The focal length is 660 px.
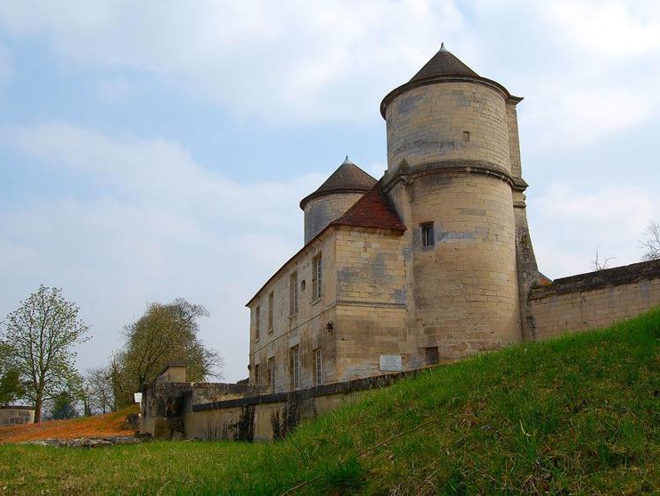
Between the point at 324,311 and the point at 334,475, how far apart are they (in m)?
15.1

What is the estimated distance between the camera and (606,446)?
4.92 meters

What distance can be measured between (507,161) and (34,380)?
25.8 metres

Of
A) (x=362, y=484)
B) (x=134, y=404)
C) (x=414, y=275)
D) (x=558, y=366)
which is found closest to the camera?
(x=362, y=484)

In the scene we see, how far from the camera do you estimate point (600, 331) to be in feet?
26.4

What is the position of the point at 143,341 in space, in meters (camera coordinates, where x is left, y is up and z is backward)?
(11.34, -5.67, -40.06)

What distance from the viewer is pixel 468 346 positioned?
19479 millimetres

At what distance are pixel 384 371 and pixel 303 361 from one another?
3928mm

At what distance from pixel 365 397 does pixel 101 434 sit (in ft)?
51.7

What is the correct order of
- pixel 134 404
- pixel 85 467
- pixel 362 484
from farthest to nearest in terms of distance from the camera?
pixel 134 404
pixel 85 467
pixel 362 484

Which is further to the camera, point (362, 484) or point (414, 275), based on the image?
point (414, 275)

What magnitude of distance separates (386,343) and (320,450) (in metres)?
13.1

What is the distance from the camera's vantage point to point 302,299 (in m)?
23.5

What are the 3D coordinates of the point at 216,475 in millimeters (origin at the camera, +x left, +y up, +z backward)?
(1249, -2515, -7255)

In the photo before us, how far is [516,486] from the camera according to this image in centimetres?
473

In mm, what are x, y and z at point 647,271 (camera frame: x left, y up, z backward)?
(-8473, -629, -17344)

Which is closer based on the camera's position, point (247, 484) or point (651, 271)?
point (247, 484)

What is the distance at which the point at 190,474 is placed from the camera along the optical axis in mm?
7686

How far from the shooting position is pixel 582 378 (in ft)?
20.7

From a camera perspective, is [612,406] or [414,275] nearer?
[612,406]

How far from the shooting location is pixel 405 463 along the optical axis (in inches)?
218

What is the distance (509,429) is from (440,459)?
683 mm

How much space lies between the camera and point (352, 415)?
784 centimetres
